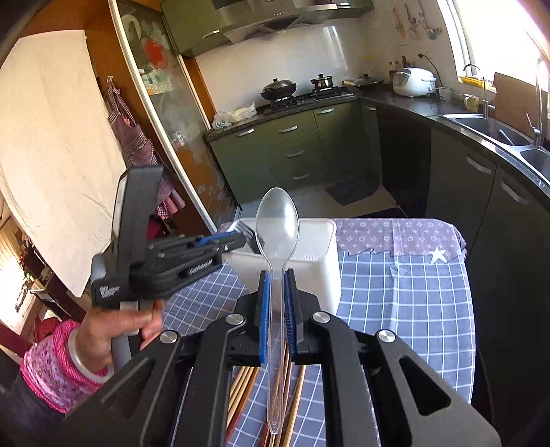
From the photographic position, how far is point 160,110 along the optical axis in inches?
40.34

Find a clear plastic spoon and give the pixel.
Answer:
(277,220)

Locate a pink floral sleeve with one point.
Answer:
(51, 371)

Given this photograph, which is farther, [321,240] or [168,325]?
[168,325]

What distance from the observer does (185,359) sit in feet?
0.203

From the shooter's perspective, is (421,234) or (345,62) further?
(345,62)

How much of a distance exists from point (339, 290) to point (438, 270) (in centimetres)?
19.9

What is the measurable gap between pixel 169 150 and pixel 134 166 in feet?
3.678

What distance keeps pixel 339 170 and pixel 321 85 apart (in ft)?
2.613

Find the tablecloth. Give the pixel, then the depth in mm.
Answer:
[395, 295], 290 mm

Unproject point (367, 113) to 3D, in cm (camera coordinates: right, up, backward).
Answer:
(70.5, 84.9, -130.3)

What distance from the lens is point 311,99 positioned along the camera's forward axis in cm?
151.8

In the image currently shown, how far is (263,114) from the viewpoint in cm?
157.5

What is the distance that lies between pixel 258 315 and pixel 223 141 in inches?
68.44

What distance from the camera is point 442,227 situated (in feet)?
1.137

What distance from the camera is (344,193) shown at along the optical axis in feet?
5.734

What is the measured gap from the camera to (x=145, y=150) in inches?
40.03

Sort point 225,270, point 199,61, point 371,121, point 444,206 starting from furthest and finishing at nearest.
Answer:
point 199,61
point 371,121
point 444,206
point 225,270

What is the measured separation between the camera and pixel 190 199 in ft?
4.142

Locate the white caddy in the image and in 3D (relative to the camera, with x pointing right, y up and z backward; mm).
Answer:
(319,254), at (46, -27, -207)

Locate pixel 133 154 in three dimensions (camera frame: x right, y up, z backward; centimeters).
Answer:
(-83.3, 43.0, -100.8)
